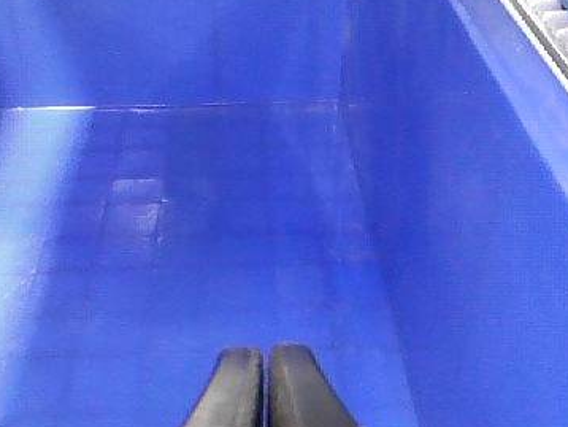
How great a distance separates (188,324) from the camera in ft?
1.27

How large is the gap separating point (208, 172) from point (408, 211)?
0.579ft

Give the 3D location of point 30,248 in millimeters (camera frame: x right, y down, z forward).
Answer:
(-141, 20, 435)

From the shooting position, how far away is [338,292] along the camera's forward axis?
403 millimetres

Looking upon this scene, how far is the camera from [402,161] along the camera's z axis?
37.3 cm

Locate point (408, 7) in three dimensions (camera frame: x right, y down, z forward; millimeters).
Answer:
(57, -94, 361)

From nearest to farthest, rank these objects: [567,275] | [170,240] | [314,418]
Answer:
[314,418] → [567,275] → [170,240]

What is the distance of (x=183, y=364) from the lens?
364 mm

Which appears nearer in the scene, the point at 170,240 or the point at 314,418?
the point at 314,418

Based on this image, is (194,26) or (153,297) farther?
(194,26)

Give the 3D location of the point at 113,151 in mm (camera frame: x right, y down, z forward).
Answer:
(-113, -41, 517)

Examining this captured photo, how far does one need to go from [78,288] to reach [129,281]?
2.6cm

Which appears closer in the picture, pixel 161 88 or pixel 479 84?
pixel 479 84

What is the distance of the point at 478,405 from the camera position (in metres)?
0.26

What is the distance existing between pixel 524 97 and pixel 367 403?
0.16 meters

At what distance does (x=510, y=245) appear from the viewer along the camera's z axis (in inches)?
9.29

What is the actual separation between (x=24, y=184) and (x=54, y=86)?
0.325 feet

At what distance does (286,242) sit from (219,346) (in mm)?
89

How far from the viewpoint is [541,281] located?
8.42 inches

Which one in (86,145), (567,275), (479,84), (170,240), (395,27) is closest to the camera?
(567,275)

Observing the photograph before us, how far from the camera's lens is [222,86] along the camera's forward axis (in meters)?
0.56

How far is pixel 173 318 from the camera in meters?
0.39

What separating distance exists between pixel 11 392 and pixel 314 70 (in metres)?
0.31
